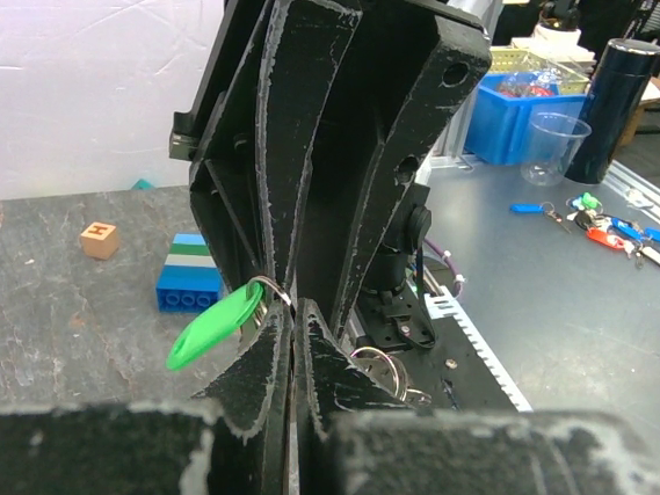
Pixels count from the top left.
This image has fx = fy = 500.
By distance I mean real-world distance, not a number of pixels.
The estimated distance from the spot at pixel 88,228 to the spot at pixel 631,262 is 0.671 m.
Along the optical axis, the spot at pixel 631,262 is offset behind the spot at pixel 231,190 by 0.483 m.
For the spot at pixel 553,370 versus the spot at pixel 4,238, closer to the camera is the spot at pixel 553,370.
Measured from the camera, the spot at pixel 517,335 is 0.533 m away.
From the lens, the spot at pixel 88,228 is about 0.570 m away.
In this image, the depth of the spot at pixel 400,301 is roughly 0.539 m.
